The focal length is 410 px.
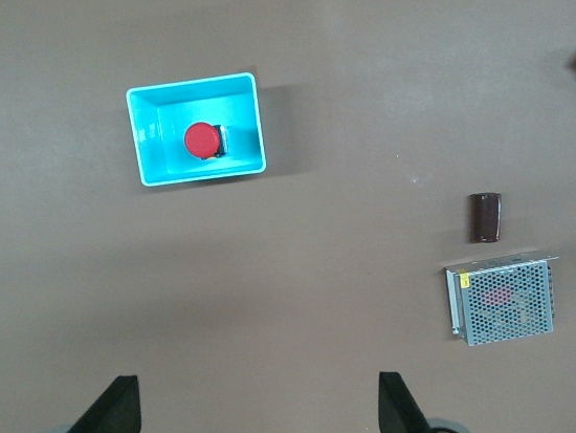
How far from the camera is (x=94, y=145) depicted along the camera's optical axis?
1.722 feet

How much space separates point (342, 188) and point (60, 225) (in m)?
0.380

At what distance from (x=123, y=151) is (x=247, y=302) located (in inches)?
10.12

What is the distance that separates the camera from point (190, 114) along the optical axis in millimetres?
516

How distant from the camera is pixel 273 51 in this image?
504 mm

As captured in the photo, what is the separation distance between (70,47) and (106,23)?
55mm

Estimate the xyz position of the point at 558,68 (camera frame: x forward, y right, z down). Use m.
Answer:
(0.500, 0.332, -0.181)

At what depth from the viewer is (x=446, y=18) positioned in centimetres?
49.4

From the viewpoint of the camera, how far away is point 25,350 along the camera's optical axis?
0.568 meters

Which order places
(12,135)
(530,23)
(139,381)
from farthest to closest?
(139,381) > (12,135) > (530,23)

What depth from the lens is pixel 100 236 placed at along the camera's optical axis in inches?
21.33

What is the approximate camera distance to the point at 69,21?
1.655ft

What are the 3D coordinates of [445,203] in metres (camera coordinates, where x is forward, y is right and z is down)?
(0.526, 0.204, -0.016)

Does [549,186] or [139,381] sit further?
[139,381]

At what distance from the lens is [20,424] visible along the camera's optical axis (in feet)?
1.921

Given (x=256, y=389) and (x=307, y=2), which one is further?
(x=256, y=389)

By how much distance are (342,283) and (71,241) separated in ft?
1.215

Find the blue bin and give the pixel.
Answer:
[200, 173]
